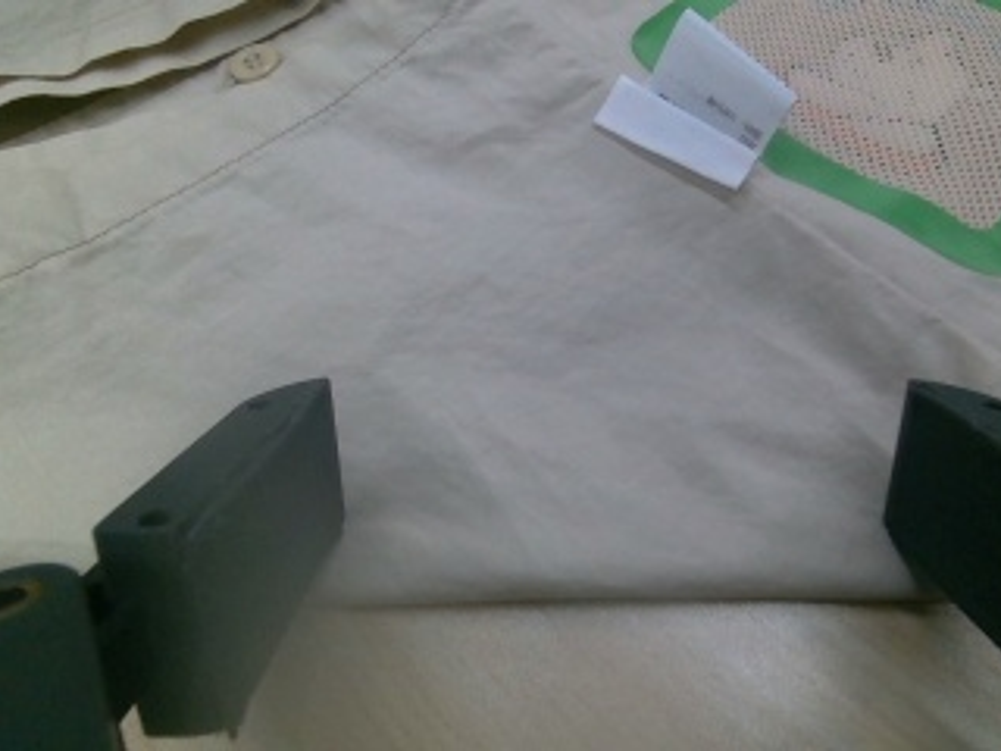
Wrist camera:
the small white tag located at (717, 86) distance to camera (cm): 12.0
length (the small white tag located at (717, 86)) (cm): 2.4
